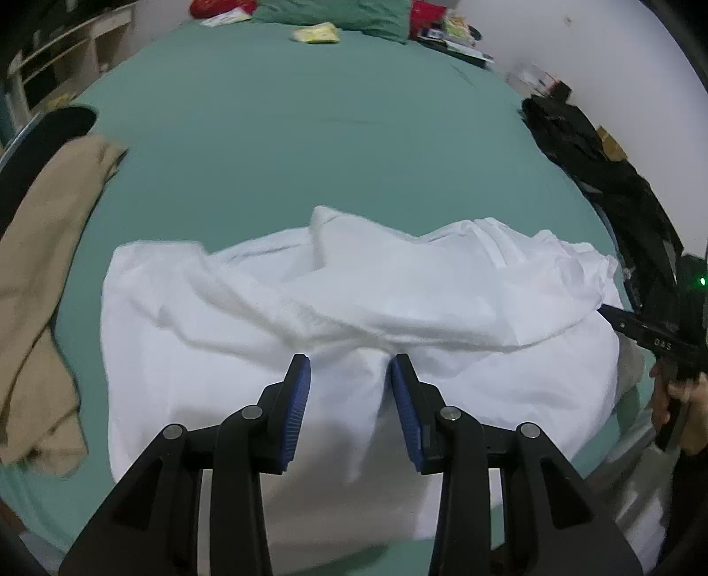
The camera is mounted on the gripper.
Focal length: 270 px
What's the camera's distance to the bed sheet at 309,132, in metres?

0.259m from the camera.

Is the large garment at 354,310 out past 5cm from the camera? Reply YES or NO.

YES

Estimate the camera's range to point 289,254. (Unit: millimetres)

Estimated at 171mm.

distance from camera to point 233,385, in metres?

It's 0.127m away.

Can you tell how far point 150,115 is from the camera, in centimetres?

Roughly 23.3cm.

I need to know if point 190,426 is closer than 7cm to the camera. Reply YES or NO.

NO

